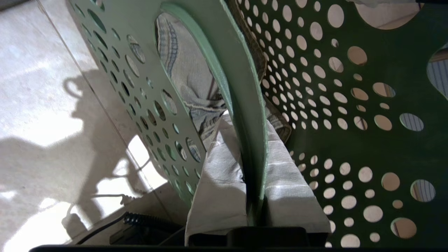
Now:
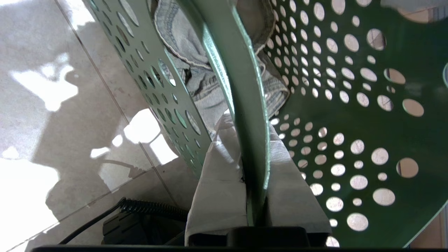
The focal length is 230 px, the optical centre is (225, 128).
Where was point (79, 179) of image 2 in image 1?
[90, 200]
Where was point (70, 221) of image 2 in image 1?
[81, 237]
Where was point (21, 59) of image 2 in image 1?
[48, 106]
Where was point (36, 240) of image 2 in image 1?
out of view
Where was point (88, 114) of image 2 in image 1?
[98, 146]
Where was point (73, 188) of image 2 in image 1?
[84, 208]
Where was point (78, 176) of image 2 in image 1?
[88, 198]
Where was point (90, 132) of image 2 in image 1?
[99, 160]
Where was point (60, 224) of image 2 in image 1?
[73, 240]
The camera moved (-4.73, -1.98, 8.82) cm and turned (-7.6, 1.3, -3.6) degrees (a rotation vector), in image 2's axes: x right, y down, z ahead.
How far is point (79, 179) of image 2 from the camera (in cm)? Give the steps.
Match in image 1: (90, 200)
Lens distortion: small
With the camera's turn undone = (90, 200) rotated by (7.6, -1.3, 3.6) degrees = (84, 160)
Shift in y = 160 − 179 = -19 px
Pixels from centre = 160 − 128 = 32 px
Depth = (focal length × move down − pixels from centre × move ahead) ÷ shift = (230 × (-1.98) − 32 × 8.82) ÷ (-19) = (-455.4 − 282.24) ÷ (-19) = -737.64 ÷ (-19) = 38.8 cm
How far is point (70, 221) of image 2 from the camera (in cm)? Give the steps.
Match in image 1: (81, 237)
Lens distortion: small
With the camera's turn undone = (81, 237) rotated by (7.6, -1.3, 3.6) degrees = (76, 194)
Shift in y = 194 − 221 = -27 px
Pixels from centre = 194 − 128 = 66 px
Depth = (focal length × move down − pixels from centre × move ahead) ÷ shift = (230 × (-1.98) − 66 × 8.82) ÷ (-27) = (-455.4 − 582.12) ÷ (-27) = -1037.52 ÷ (-27) = 38.4 cm
